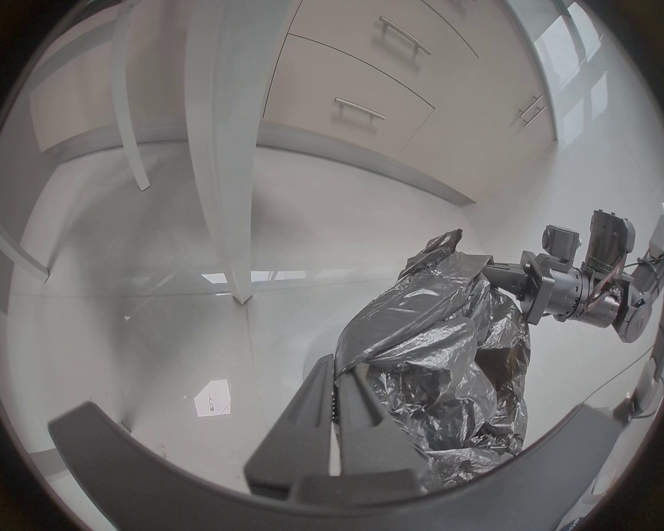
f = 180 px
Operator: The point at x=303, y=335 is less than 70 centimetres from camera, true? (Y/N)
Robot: Y
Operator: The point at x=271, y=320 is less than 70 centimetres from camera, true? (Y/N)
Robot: Y
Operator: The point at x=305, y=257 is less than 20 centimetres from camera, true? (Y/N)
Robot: N
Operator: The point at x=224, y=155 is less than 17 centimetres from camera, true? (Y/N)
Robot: Y
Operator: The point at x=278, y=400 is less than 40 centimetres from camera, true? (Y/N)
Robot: Y
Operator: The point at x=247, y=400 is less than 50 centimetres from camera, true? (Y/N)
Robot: Y
